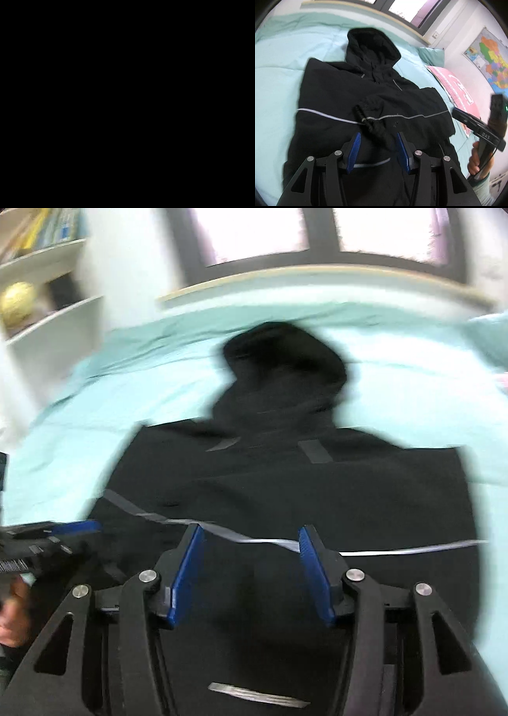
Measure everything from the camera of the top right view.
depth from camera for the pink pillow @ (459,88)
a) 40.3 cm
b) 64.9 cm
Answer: b
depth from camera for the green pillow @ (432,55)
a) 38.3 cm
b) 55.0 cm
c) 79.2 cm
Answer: c
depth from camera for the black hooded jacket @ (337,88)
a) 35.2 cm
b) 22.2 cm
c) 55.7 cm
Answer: b
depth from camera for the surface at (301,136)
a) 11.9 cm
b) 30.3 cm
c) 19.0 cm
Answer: a
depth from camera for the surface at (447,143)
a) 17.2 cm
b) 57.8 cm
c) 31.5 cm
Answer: c
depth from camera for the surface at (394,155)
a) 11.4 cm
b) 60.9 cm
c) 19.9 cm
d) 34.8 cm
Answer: c
